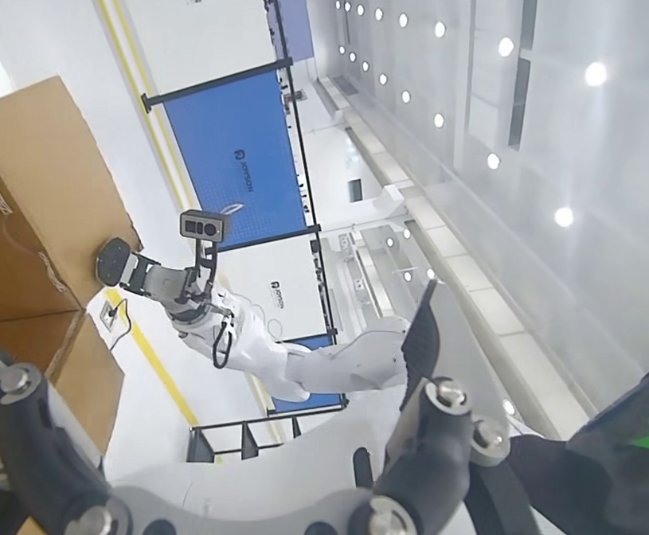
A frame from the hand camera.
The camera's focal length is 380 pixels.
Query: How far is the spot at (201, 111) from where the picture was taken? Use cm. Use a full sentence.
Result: From the viewpoint of this photo, the spot at (201, 111) is 279.6 cm away.
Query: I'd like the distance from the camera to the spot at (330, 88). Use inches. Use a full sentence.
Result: Along the camera's viewing axis, the spot at (330, 88) is 278.9 in out.
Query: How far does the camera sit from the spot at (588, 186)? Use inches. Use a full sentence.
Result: The spot at (588, 186) lies at roughly 180.5 in from the camera.
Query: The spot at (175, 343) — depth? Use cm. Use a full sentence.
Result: The spot at (175, 343) has a depth from the camera of 253.1 cm.
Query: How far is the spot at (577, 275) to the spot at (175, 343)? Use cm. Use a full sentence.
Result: From the spot at (577, 275) to the spot at (175, 343) it is 460.5 cm.
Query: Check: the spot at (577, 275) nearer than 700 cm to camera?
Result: yes
